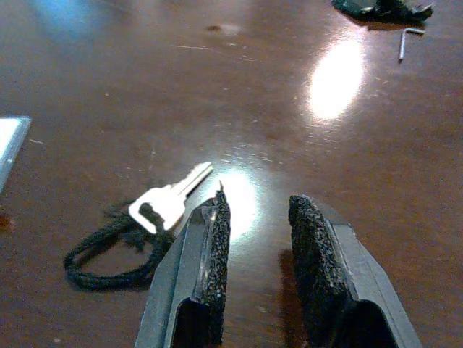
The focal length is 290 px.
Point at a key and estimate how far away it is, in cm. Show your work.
Location: (166, 199)
Edge pixels: (141, 224), (211, 164)
Size in the image = sqrt((211 - 141)^2 + (224 - 164)^2) = 92 px
Real size: about 5.0 cm
Depth = focal length * real size / size in the image = 290 * 5.0 / 92 = 15.8 cm
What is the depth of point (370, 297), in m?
0.06
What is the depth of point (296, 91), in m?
0.21
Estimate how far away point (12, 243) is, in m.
0.13
